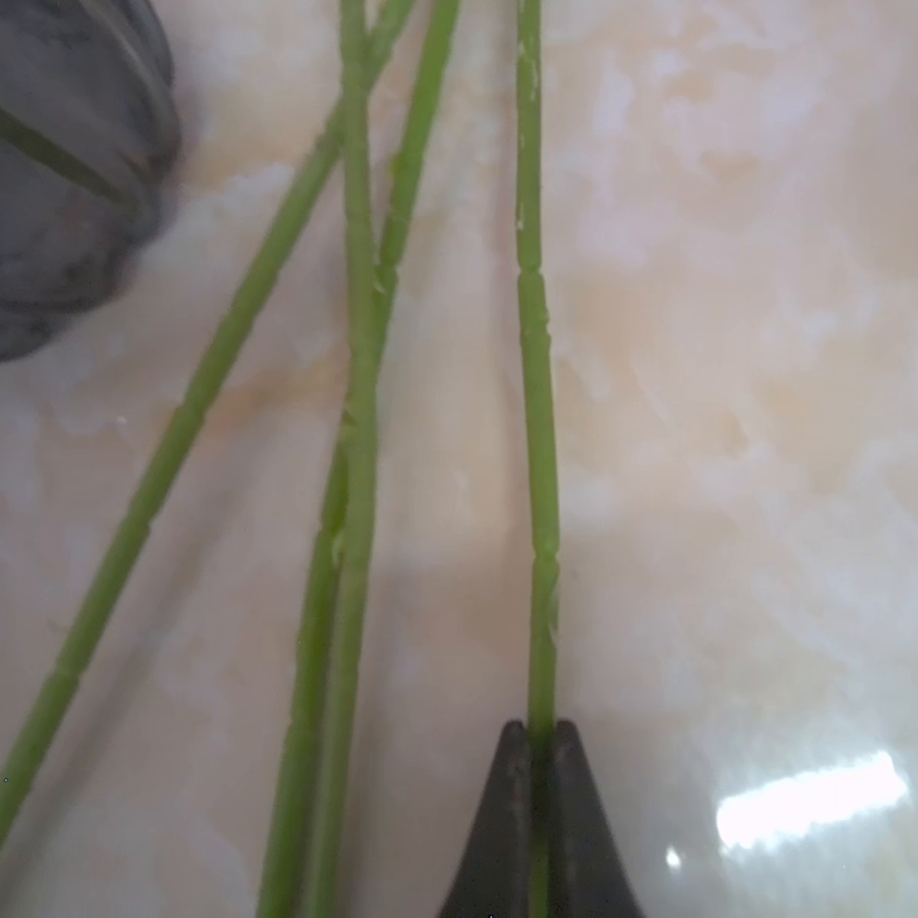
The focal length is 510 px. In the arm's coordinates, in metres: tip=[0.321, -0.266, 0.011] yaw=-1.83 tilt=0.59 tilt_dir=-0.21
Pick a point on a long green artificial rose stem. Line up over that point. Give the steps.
Long green artificial rose stem: pixel (267, 259)
Where the gripper would land: (532, 746)
Gap right in the picture ≈ -0.055 m
Gap up in the picture ≈ 0.092 m
Picture right, in the arm's axes = (cos(yaw), sin(yaw)) = (cos(-1.83), sin(-1.83)) = (-0.256, -0.967)
Picture up, in the arm's axes = (-sin(yaw), cos(yaw)) = (0.967, -0.256)
Move = gap right * picture right + gap up * picture up = -0.055 * (-0.256, -0.967) + 0.092 * (0.967, -0.256) = (0.103, 0.030) m
New position = tip + move = (0.321, -0.266) + (0.103, 0.030) = (0.424, -0.236) m
Distance to move = sqrt(0.103^2 + 0.030^2) = 0.107 m
Lined up before the move (within 0.02 m)? 0.107 >= 0.02, so no
